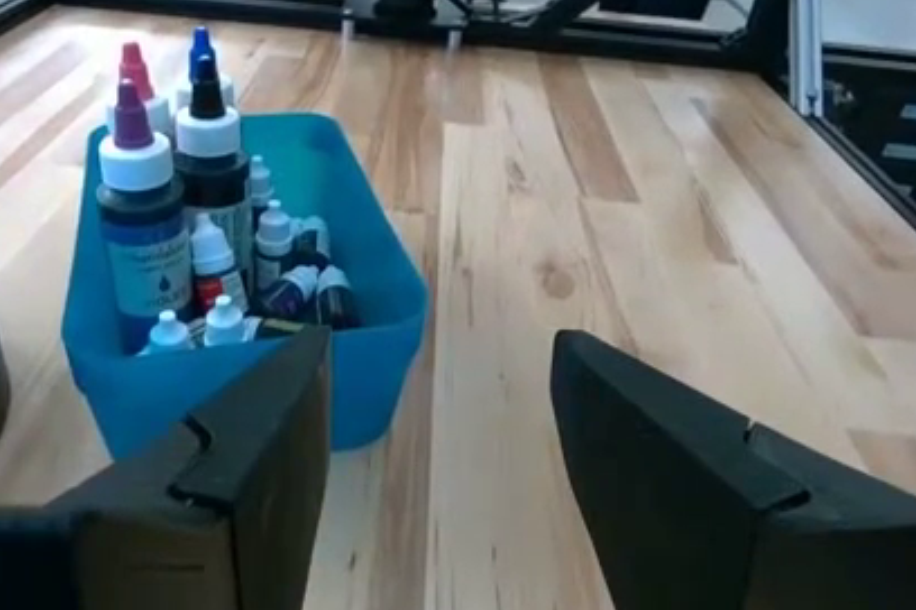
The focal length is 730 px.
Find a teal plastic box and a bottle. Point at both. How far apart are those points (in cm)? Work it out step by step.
Teal plastic box: at (142, 391), depth ≈ 23.5 cm
Bottle: at (142, 191), depth ≈ 27.4 cm
Difference in the image plane ≈ 6.9 cm
Depth difference = 27.4 - 23.5 = 3.9 cm
Distance = √(difference in the image plane² + depth difference²) = √(6.9² + 3.9²) = 7.9 cm
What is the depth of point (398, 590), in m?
0.241
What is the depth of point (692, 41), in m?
0.755
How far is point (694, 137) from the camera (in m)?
0.589
